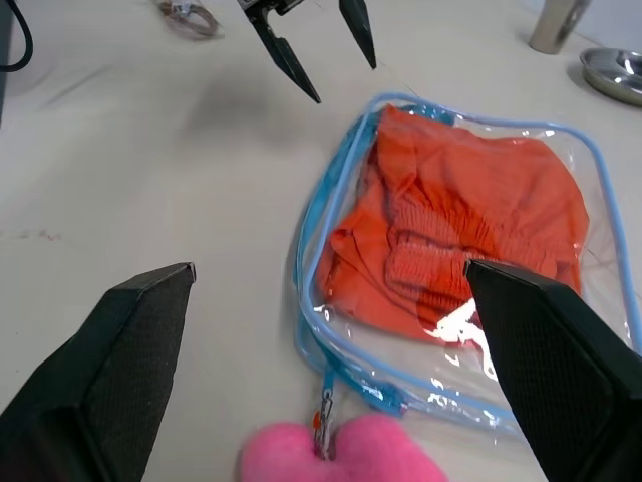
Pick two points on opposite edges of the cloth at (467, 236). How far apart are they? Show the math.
Actual span ≈ 14.8 cm
Endpoints: (352, 210), (578, 262)
Apparent span = sqrt((578 - 352)^2 + (262 - 210)^2) = 232 px
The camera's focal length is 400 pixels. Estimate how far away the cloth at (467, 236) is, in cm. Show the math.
Distance = focal length * actual span / apparent span = 400 * 14.8 / 232 = 25.5 cm
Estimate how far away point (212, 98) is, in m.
0.379
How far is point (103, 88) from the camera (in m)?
0.371
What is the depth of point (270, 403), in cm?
20.8
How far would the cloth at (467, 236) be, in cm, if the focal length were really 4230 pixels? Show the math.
Distance = focal length * actual span / apparent span = 4230 * 14.8 / 232 = 269.8 cm
